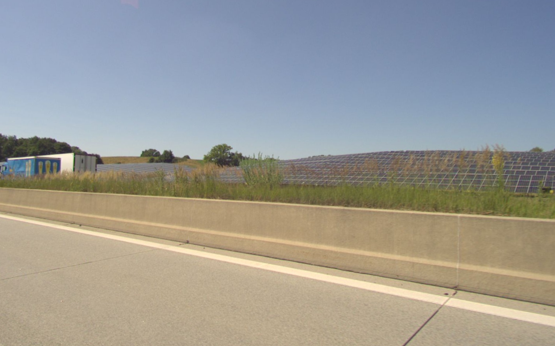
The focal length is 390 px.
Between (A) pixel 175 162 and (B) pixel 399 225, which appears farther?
(A) pixel 175 162

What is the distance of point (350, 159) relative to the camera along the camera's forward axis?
21.1 feet

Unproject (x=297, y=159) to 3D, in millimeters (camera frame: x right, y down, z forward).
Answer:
(342, -235, 6993)

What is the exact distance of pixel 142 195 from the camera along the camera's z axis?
9346 millimetres

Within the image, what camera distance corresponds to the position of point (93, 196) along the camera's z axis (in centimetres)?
1038

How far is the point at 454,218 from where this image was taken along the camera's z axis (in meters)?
5.24

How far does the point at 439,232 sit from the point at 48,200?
1164 cm

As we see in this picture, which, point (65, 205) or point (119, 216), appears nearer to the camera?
point (119, 216)

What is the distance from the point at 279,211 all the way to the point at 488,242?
120 inches

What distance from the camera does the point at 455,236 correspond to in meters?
5.24

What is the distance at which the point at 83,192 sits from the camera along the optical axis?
36.7 feet

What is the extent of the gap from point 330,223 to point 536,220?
2.55 meters

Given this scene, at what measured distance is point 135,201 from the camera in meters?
9.22

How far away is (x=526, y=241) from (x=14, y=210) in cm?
1531

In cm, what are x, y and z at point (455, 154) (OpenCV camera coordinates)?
(238, -24, 554)

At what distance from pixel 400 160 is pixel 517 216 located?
1.77m

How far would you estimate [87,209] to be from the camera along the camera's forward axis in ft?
34.3

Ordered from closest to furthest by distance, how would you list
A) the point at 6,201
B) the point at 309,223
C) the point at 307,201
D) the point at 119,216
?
the point at 309,223 < the point at 307,201 < the point at 119,216 < the point at 6,201

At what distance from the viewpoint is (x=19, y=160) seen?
36256 mm

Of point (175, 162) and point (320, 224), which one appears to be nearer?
point (320, 224)

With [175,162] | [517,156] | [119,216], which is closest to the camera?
[517,156]

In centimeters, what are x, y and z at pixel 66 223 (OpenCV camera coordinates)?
(-631, 149, 1106)

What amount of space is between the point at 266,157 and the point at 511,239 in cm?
684
